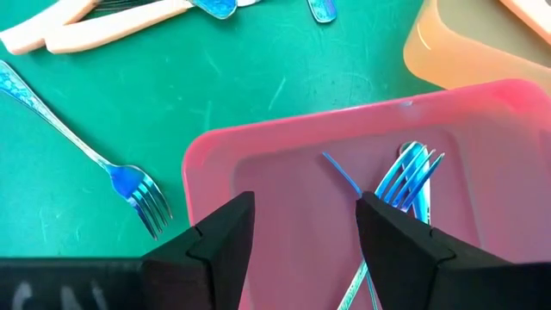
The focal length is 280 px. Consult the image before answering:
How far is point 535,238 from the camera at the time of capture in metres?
0.188

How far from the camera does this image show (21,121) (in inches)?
8.73

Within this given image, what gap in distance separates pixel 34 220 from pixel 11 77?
0.380 ft

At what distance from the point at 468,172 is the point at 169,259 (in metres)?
0.209

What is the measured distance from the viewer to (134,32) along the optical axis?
22.3 cm

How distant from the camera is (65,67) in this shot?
22.4cm

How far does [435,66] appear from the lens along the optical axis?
177mm

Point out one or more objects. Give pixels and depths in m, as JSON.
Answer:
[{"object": "pink tray", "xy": [257, 155], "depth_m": 0.207}]

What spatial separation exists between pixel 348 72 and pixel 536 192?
155mm

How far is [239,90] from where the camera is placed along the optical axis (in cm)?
21.4

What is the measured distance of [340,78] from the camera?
0.689ft

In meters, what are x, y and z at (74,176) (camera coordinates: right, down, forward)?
(-0.159, 0.015, 0.215)

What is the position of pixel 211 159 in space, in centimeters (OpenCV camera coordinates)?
(-4.9, 0.2, 20.2)

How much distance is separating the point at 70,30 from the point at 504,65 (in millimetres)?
291

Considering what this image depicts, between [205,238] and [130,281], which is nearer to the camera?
[130,281]

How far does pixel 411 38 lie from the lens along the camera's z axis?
0.186 meters

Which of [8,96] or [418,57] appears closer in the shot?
[418,57]
